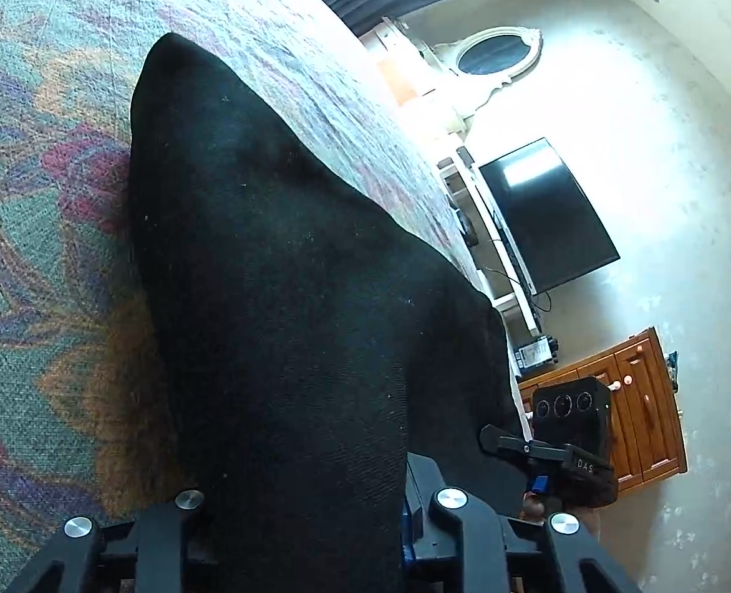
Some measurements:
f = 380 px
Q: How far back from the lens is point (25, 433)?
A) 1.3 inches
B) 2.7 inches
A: B)
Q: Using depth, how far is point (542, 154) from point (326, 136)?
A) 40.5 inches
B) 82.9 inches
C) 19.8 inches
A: B)
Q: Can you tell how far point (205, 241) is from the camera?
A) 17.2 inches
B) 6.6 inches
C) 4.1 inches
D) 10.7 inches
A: C)
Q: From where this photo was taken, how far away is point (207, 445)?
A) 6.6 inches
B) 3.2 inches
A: B)
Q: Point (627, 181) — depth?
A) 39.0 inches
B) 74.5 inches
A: B)
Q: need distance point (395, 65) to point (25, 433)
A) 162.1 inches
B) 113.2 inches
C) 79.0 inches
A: B)
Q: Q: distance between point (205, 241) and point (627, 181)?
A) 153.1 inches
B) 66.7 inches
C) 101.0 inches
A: C)
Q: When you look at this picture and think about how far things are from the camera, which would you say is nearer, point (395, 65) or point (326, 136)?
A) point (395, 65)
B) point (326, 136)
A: B)
